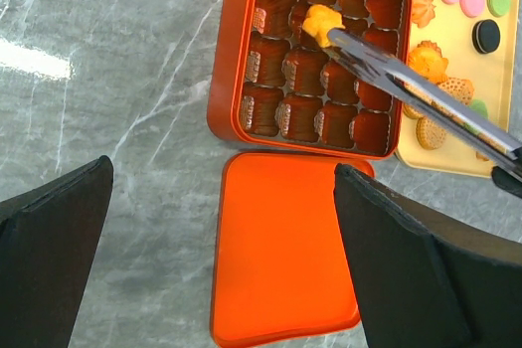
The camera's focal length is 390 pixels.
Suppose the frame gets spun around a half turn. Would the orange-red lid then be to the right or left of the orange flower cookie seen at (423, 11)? Right.
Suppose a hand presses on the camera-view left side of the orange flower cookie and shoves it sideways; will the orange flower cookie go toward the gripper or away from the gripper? Away from the gripper.
